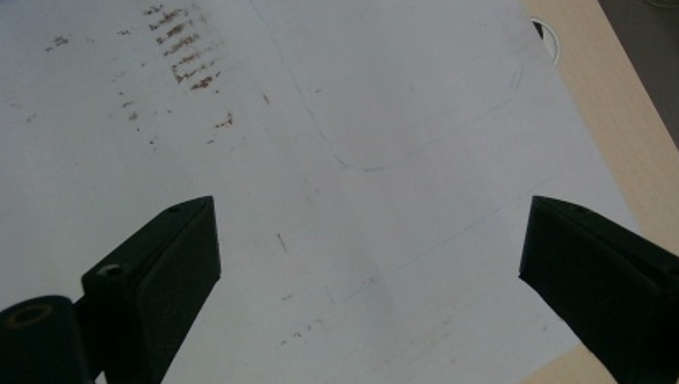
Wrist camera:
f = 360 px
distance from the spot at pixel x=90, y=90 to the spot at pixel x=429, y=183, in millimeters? ~256 millimeters
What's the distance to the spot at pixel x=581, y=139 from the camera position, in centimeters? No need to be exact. Maybe 29 centimeters.
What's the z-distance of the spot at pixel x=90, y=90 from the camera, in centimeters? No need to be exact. Looks like 25 centimeters.
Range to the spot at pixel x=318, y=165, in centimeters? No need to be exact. Approximately 27 centimeters.
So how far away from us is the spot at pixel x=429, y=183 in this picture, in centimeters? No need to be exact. About 27 centimeters from the camera.
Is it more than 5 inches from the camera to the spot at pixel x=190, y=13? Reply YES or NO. YES
